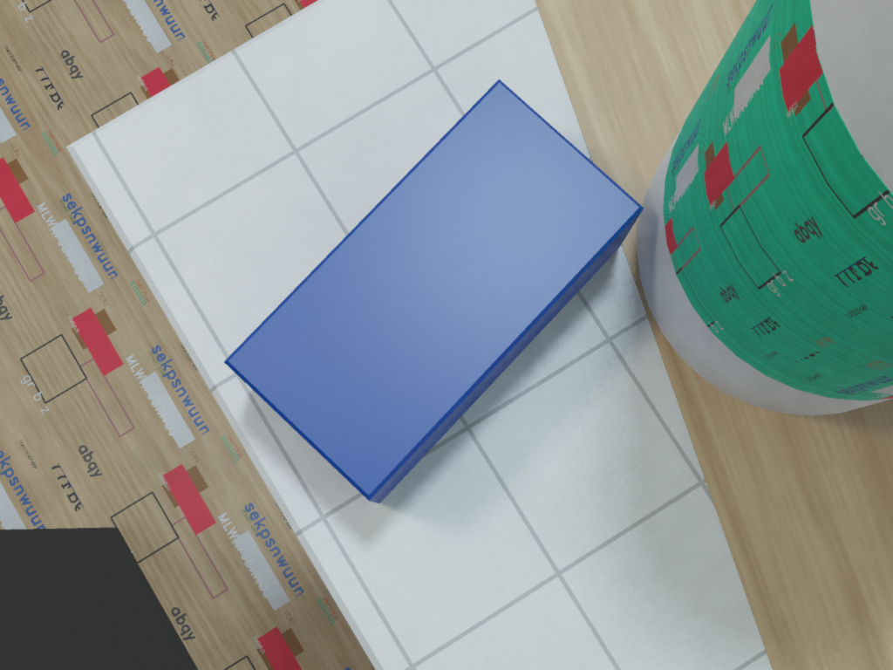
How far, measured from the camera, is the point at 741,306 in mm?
245

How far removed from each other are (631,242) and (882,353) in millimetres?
110

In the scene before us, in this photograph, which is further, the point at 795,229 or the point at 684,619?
the point at 684,619

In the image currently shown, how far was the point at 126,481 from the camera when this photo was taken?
1072 millimetres

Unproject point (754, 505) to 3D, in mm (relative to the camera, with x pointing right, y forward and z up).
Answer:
(79, 309, -44)

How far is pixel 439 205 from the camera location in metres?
0.277

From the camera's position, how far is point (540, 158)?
10.98 inches

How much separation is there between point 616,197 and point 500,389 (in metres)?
0.064

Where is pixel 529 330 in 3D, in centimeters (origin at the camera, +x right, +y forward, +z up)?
(1.9, 27.4, 0.1)

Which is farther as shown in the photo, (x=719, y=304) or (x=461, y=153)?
(x=461, y=153)

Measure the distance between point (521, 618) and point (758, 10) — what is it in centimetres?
16.6

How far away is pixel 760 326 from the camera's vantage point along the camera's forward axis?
24.5 cm

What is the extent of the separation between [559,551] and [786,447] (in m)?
0.065

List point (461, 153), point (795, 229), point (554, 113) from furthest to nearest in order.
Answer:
point (554, 113) → point (461, 153) → point (795, 229)

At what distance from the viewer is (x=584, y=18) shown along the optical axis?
329 mm

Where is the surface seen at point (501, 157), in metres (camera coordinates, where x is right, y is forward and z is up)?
(0.013, 0.279, 0.041)

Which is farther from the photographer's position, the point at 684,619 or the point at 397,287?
the point at 684,619

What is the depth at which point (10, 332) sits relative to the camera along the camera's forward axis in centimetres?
109.2

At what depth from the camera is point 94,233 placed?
3.629 ft

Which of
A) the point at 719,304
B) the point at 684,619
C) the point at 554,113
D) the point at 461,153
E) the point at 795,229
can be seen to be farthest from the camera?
the point at 554,113

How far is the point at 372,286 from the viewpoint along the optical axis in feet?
0.901

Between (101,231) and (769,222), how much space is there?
977 mm

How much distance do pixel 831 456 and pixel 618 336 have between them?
0.205 ft
